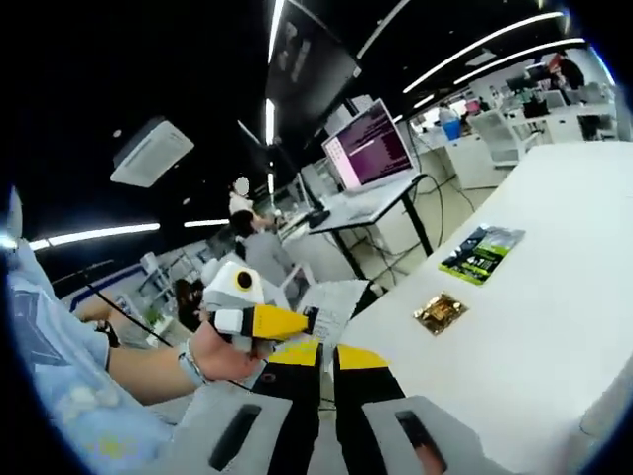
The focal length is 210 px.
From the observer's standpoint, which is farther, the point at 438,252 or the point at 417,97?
the point at 417,97

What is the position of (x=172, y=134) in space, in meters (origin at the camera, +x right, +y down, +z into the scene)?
(-1.622, -1.163, 1.723)

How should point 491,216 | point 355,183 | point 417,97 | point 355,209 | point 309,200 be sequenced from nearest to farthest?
point 491,216
point 355,209
point 355,183
point 309,200
point 417,97

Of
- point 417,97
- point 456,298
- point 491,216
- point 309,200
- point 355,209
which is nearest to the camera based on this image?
point 456,298

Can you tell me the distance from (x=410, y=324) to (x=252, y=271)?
238mm

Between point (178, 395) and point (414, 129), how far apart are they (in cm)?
557.8

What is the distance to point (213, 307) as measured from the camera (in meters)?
0.209

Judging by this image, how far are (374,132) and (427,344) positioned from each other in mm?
579

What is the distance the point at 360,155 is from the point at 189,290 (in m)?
1.756

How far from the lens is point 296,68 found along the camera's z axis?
514mm

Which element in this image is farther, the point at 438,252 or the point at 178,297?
the point at 178,297

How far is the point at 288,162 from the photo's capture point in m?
1.324

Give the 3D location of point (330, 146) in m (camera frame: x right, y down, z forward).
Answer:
(0.051, -0.353, 0.756)

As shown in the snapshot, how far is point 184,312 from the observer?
4.734 feet

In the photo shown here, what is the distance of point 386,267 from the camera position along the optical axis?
1.907 meters

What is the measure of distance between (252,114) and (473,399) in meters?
3.563

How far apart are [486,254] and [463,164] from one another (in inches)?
103.95

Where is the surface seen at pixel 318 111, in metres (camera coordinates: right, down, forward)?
(0.002, -0.423, 0.614)

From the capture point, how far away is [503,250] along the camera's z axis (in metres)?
0.249

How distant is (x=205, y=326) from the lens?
0.209 m

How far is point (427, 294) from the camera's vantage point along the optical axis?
0.305 meters

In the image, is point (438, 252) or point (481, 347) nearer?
point (481, 347)

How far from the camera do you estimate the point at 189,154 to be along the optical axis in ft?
8.746
